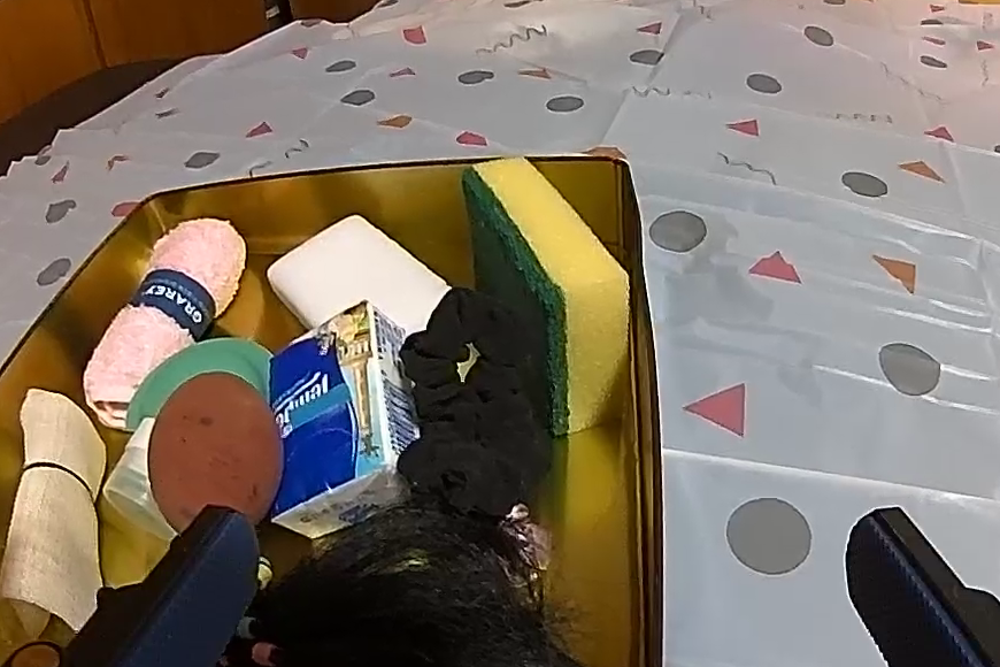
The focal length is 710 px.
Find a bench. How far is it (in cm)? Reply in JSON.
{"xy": [960, 306], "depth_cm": 32.0}
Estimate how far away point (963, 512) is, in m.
0.229
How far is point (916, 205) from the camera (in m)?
0.392
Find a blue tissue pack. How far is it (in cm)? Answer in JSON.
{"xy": [339, 421], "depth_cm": 22.5}
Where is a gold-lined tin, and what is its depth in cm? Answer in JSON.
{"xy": [650, 421], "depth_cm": 20.6}
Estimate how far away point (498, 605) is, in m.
0.177
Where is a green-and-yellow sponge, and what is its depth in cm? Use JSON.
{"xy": [558, 294], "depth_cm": 22.9}
